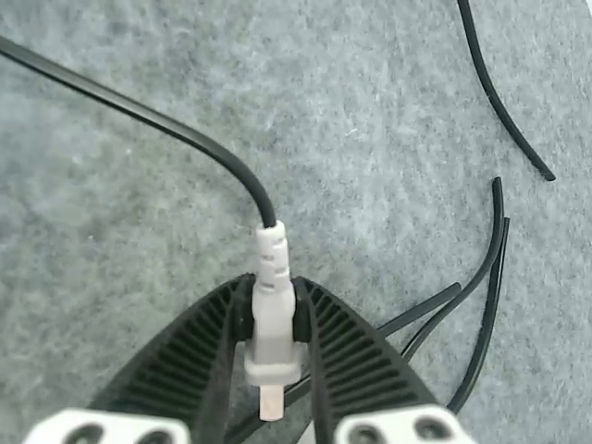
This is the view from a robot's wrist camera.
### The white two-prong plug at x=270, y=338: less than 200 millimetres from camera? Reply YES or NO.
YES.

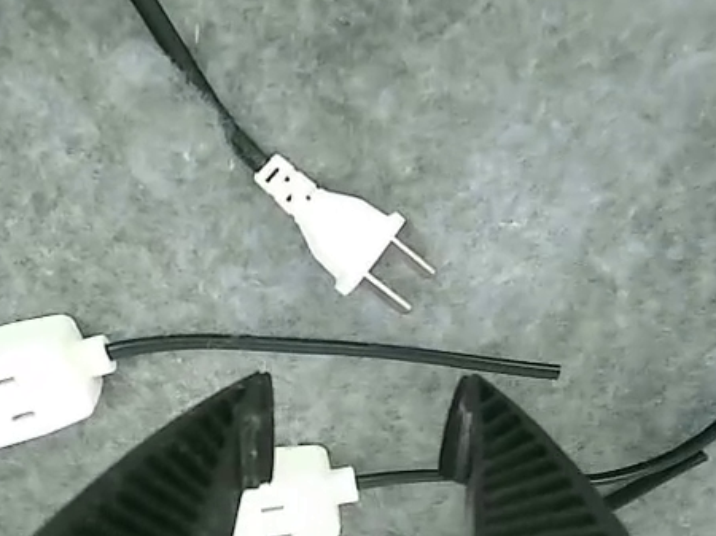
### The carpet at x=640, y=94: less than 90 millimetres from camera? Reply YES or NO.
NO.

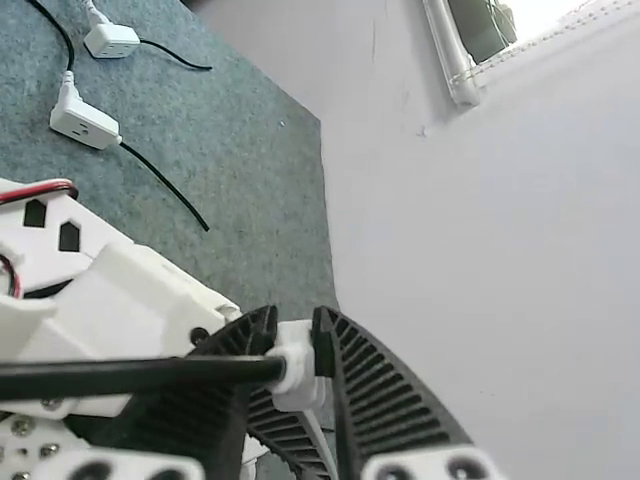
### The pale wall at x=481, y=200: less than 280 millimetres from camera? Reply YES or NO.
NO.

